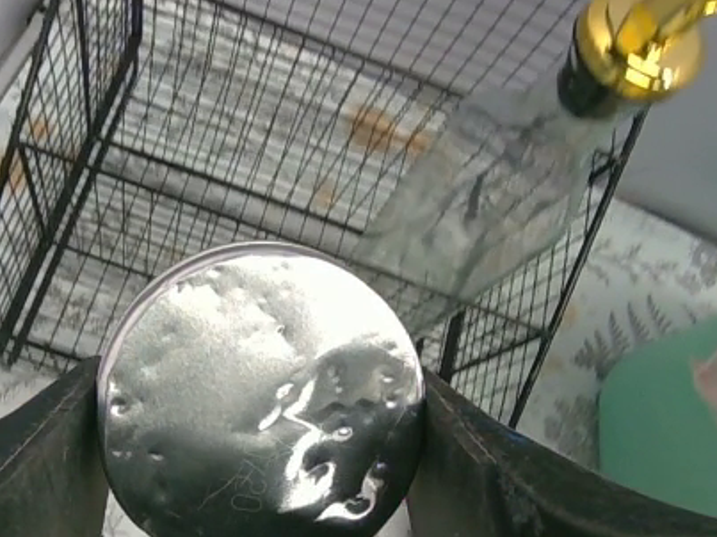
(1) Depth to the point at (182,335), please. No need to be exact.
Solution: The point at (182,335) lies at roughly 11 centimeters from the camera.
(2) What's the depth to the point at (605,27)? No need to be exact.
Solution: The range from the camera to the point at (605,27) is 20 centimeters.
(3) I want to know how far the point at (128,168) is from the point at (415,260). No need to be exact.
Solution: The direct distance between the point at (128,168) and the point at (415,260) works out to 24 centimeters.
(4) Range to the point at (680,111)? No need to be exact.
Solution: The distance from the camera to the point at (680,111) is 47 centimeters.
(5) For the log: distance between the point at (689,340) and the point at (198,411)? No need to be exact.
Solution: The point at (689,340) and the point at (198,411) sit about 39 centimeters from each other.
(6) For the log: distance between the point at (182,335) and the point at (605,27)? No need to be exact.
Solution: Straight-line distance, the point at (182,335) to the point at (605,27): 15 centimeters.
